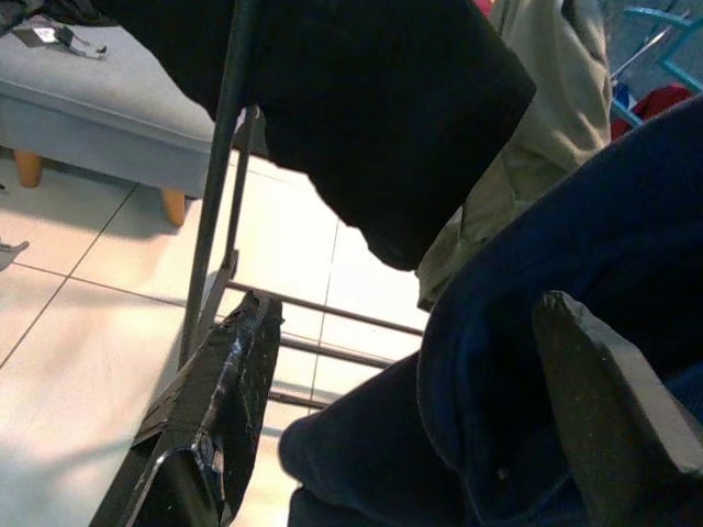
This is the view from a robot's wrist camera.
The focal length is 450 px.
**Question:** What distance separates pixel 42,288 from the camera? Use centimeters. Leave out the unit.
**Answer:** 80.6

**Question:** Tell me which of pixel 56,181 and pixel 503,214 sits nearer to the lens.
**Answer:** pixel 503,214

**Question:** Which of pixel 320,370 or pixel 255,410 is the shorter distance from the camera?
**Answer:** pixel 255,410

